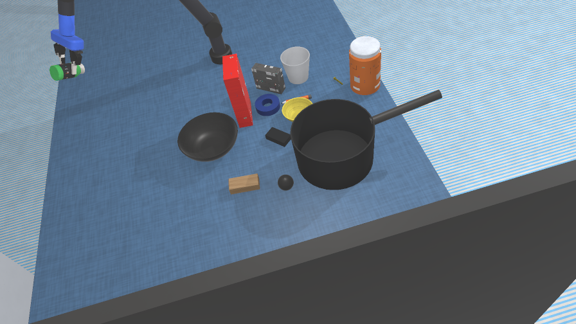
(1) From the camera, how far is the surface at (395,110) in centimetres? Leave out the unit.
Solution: 103.4
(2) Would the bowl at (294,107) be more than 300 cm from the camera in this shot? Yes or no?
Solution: no
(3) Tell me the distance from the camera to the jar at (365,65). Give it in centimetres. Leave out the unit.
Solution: 115.9
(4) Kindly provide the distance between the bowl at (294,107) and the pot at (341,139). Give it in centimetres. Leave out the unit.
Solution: 17.9
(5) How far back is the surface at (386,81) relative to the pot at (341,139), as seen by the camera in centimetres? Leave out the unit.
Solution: 124.3
